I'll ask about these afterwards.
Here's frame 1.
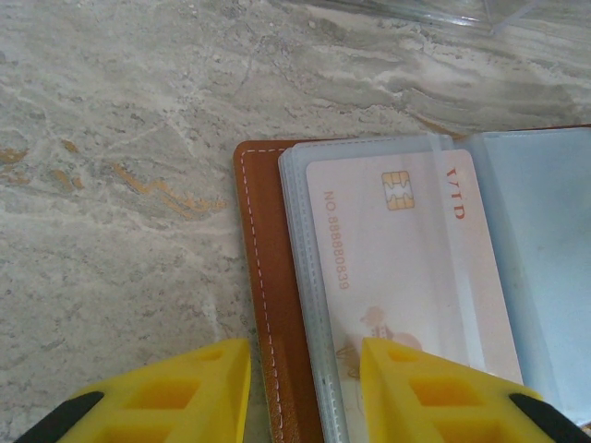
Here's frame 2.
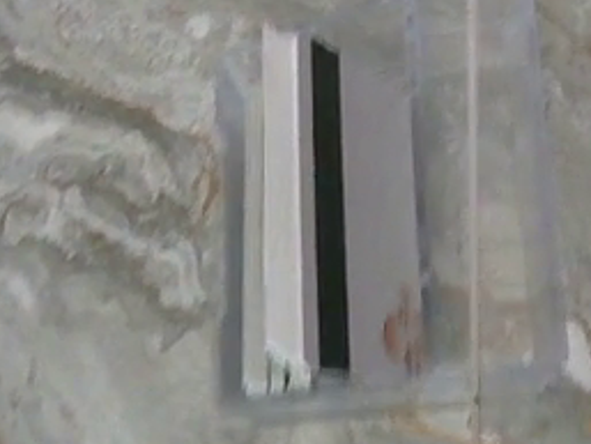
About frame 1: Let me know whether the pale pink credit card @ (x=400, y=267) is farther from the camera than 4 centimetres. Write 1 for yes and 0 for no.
1
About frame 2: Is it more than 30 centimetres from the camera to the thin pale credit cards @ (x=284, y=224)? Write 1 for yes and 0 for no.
0
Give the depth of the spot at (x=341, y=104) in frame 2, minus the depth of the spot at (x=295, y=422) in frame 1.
14.5 centimetres
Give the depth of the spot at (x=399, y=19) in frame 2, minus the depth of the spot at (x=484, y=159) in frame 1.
17.9 centimetres
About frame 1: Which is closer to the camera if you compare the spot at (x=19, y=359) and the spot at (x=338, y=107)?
the spot at (x=19, y=359)
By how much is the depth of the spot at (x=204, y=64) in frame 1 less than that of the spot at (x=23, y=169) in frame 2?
24.9 centimetres
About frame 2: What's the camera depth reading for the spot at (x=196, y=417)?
around 30.1 centimetres
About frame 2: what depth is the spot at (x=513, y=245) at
around 26.1 centimetres
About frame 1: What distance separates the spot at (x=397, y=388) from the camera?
around 6.4 centimetres
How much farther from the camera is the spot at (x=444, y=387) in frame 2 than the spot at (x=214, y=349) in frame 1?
18.0 centimetres
